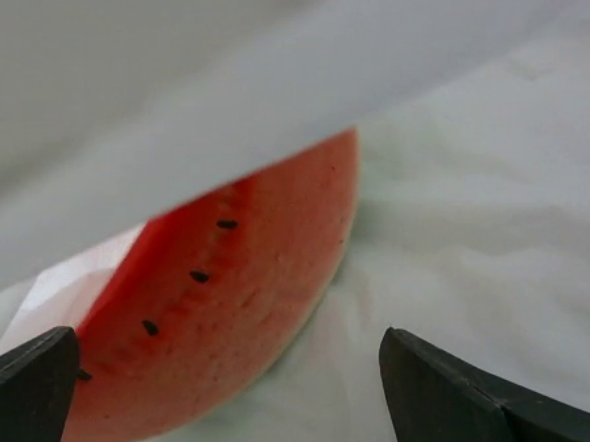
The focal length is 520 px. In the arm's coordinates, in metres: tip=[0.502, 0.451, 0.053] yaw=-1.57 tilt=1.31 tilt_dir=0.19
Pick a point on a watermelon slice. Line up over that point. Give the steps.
Watermelon slice: pixel (160, 334)
Spot straight below the gripper: (237, 343)
Gap right in the image ≈ -0.010 m
Gap up in the image ≈ -0.001 m
Image right, in the arm's axes = (cos(yaw), sin(yaw)) = (cos(-1.57), sin(-1.57)) = (0.001, -1.000)
Image up, in the arm's axes = (-sin(yaw), cos(yaw)) = (1.000, 0.001)
Move = gap right * image right + gap up * image up = -0.010 * (0.001, -1.000) + (-0.001) * (1.000, 0.001) = (-0.001, 0.010) m
Goal = tip + move = (0.502, 0.451) + (-0.001, 0.010) = (0.501, 0.461) m
Length of the move = sqrt((-0.001)^2 + 0.010^2) = 0.010 m
Lined up before moving (within 0.02 m)? 0.010 < 0.02, so yes
